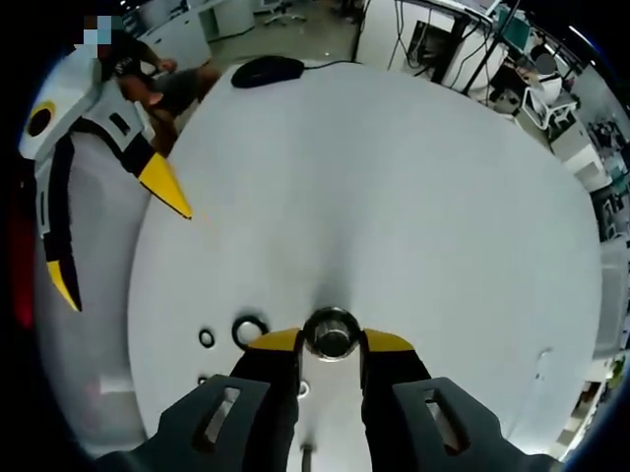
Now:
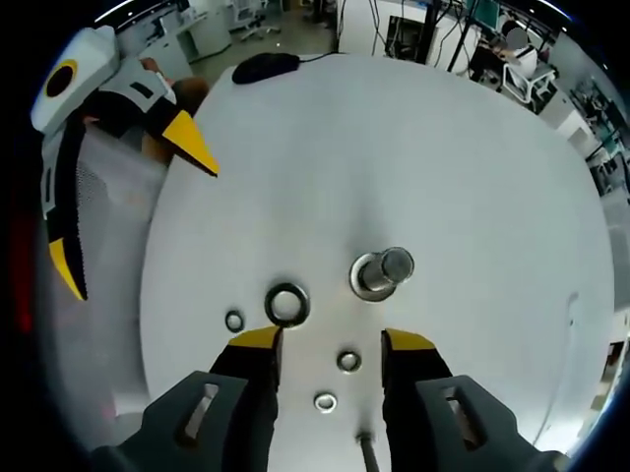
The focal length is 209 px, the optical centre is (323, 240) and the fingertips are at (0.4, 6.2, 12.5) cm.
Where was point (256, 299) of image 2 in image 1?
[225, 322]
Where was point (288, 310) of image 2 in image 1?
[251, 337]
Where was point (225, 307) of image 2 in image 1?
[199, 325]
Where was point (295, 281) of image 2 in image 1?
[259, 314]
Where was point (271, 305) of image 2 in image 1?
[236, 332]
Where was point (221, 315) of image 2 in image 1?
[195, 331]
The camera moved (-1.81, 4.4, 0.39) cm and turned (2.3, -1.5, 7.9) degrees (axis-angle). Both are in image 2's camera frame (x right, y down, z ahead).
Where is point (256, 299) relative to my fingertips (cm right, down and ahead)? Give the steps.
In image 1: (225, 322)
Lens distortion: too large to triangulate
Estimated depth ≈ 15.4 cm
Right of the camera ≈ -5.3 cm
Down from the camera ≈ 4.7 cm
Offset = (right, down, depth) − fingertips = (-5.3, 4.7, 15.4) − (0.4, 6.2, 12.5) = (-5.7, -1.5, 2.9) cm
Between the fingers? no
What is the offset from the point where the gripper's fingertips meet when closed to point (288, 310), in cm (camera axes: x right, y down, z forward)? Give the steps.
In image 1: (251, 337)
Lens distortion: too large to triangulate
Estimated depth ≈ 15.1 cm
Right of the camera ≈ -2.7 cm
Down from the camera ≈ 5.4 cm
Offset = (right, down, depth) − fingertips = (-2.7, 5.4, 15.1) − (0.4, 6.2, 12.5) = (-3.1, -0.8, 2.6) cm
Between the fingers? no
